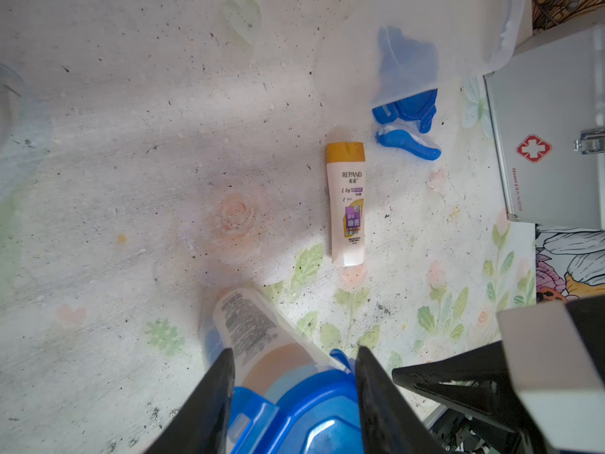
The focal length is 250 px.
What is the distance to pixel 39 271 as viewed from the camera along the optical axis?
0.170 m

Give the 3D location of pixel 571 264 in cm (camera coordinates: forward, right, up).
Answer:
(54.0, 55.8, -7.2)

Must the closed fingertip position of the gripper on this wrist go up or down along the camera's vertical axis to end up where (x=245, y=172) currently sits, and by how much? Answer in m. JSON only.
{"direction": "up", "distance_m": 0.095}

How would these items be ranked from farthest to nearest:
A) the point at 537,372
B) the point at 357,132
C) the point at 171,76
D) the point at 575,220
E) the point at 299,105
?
the point at 575,220 > the point at 357,132 > the point at 299,105 > the point at 171,76 > the point at 537,372

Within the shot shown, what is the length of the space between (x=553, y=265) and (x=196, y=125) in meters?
0.745

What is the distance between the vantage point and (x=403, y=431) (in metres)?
0.062

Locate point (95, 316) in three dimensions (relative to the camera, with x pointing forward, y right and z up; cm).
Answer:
(18.8, -15.4, -6.2)

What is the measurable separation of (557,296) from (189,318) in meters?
0.757

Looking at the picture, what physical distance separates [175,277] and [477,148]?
0.445 m

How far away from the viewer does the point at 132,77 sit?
18.1cm

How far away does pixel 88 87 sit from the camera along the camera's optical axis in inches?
6.70

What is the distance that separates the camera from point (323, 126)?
0.859 feet

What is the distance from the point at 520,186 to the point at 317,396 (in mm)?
484

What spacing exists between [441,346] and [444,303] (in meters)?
0.067

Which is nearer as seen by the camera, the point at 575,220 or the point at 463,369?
the point at 463,369

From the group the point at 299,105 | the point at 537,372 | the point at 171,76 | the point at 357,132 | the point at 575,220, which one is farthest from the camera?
the point at 575,220

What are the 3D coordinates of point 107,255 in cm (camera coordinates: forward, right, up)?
(18.7, -14.5, -2.0)

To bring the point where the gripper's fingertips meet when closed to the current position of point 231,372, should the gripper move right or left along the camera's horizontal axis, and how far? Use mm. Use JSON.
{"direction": "left", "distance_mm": 23}

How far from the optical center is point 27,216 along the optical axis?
16.3 centimetres

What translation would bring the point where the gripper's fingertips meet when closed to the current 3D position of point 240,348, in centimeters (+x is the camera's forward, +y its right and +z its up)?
(5.9, -3.6, -2.1)

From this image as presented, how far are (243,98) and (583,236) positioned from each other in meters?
0.681

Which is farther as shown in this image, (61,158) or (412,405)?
(412,405)

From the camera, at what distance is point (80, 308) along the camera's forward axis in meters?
0.183

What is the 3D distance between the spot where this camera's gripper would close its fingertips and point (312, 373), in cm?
2.5

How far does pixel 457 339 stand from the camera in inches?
16.85

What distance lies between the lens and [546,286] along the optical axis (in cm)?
59.0
